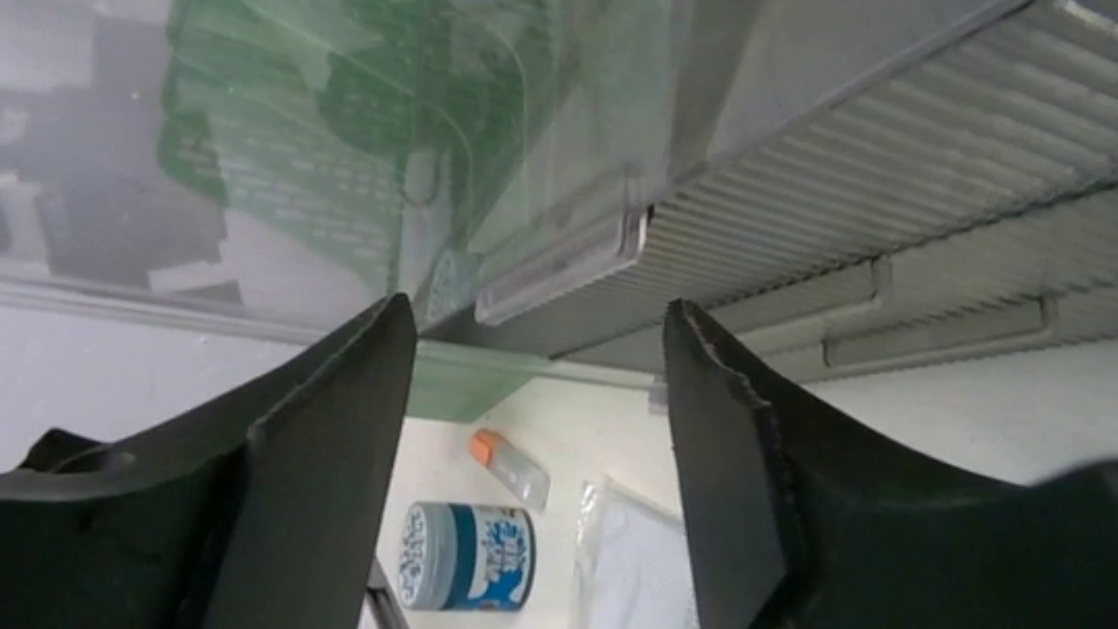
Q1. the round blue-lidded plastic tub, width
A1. around 6.0 centimetres

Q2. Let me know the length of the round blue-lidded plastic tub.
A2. around 8.5 centimetres

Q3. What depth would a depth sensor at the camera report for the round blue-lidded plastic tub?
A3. around 49.4 centimetres

